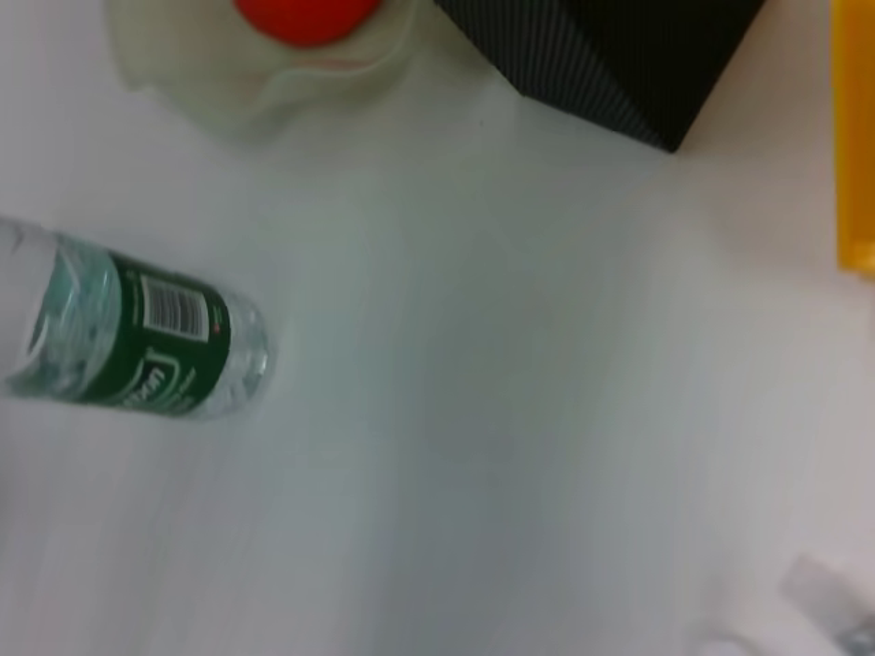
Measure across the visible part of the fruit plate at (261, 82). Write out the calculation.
Physical size ≈ 12.4 cm
Edges: (119, 70), (401, 70)
Apparent size = 401 - 119 = 282 px
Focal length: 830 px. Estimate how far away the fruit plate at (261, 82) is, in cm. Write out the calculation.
Distance from the camera = focal length · physical size / apparent size = 830 · 12.4 / 282 = 36.5 cm
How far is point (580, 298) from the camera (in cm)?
29.3
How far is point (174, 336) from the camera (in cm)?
31.1
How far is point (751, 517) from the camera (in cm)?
25.1
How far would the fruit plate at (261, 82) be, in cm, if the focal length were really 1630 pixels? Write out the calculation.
Distance from the camera = focal length · physical size / apparent size = 1630 · 12.4 / 282 = 71.7 cm
